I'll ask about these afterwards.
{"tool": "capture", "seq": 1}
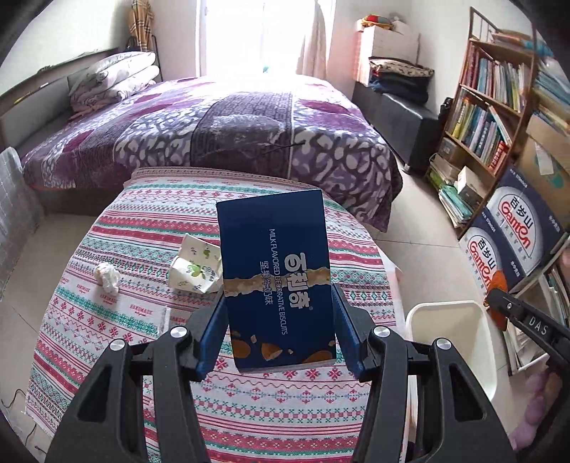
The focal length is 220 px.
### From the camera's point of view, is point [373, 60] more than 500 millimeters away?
Yes

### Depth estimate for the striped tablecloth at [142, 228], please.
353 millimeters

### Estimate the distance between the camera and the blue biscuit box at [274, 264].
104 millimeters

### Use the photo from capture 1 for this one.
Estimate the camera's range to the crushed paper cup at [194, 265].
289 millimeters

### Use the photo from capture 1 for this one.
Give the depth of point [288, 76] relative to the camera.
1338 millimeters

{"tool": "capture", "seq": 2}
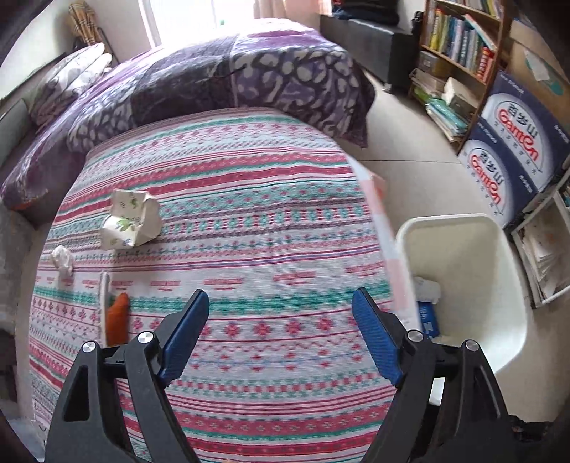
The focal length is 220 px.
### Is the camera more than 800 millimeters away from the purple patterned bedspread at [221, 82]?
No

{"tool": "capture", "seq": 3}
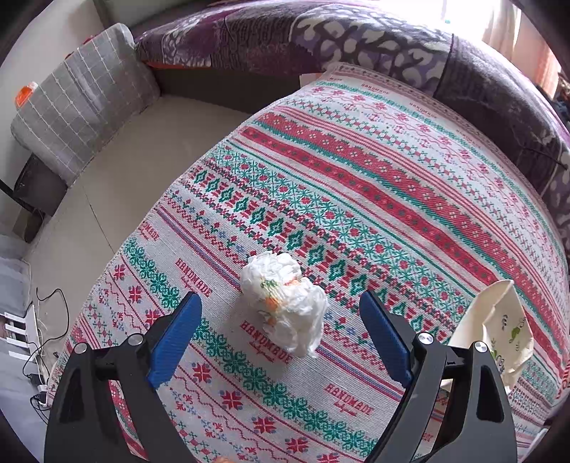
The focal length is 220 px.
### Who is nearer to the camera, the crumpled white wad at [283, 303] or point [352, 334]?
The crumpled white wad at [283, 303]

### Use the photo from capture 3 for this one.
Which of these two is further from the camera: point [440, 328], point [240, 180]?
Point [240, 180]

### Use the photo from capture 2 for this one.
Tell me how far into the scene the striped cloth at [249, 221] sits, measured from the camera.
239 millimeters

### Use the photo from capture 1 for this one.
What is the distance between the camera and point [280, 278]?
103 millimeters

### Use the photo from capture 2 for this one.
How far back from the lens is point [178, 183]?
274 millimeters

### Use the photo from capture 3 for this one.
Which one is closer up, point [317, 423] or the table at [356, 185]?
Point [317, 423]

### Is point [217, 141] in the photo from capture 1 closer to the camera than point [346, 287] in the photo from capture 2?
No

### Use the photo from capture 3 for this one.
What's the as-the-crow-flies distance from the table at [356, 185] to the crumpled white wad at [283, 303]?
111 millimeters

